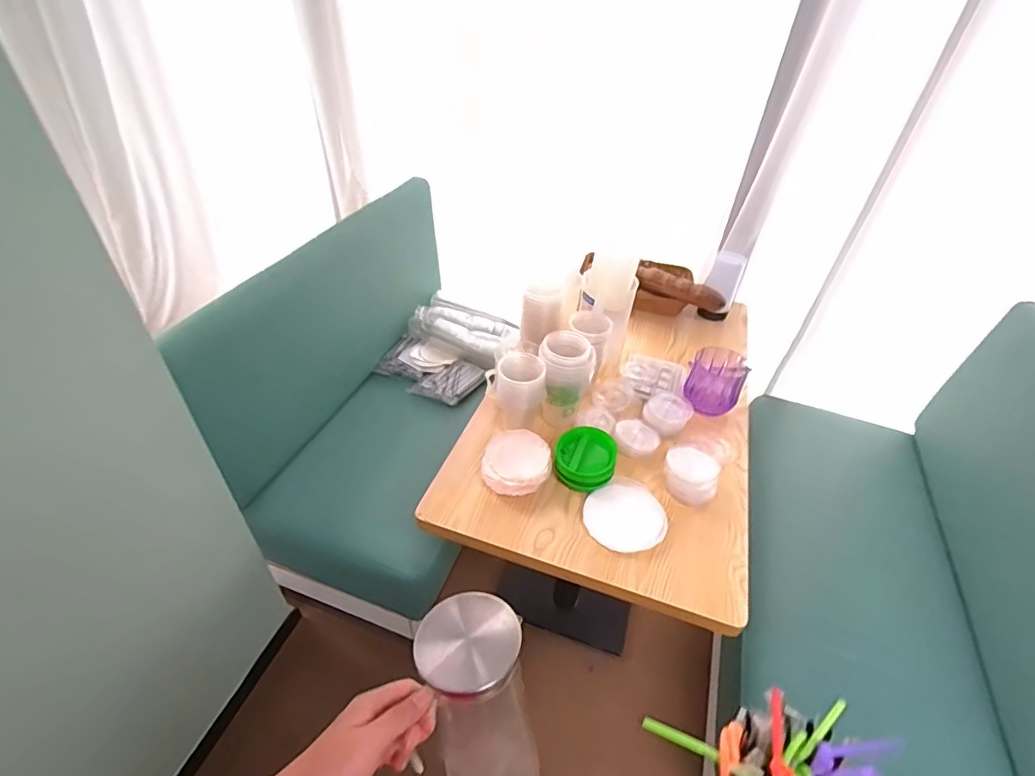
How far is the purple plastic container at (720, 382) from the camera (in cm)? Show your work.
Edge pixels: (727, 349), (700, 414)
Physical size ≈ 16.4 cm
Apparent size = √((727 - 700)² + (414 - 349)²) = 70 px
Focal length ≈ 510 px
Distance = focal length × physical size / apparent size = 510 × 16.4 / 70 = 119.5 cm
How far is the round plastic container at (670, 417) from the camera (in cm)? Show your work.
Edge pixels: (647, 399), (683, 428)
Physical size ≈ 10.6 cm
Apparent size = √((683 - 647)² + (428 - 399)²) = 46 px
Distance = focal length × physical size / apparent size = 510 × 10.6 / 46 = 117.5 cm
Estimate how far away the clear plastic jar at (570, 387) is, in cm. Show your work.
Edge pixels: (561, 329), (567, 428)
Physical size ≈ 21.2 cm
Apparent size = √((567 - 561)² + (428 - 329)²) = 99 px
Distance = focal length × physical size / apparent size = 510 × 21.2 / 99 = 109.2 cm
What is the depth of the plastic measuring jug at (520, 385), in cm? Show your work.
Edge pixels: (515, 350), (515, 429)
Physical size ≈ 16.6 cm
Apparent size = 429 - 350 = 79 px
Distance = focal length × physical size / apparent size = 510 × 16.6 / 79 = 107.2 cm
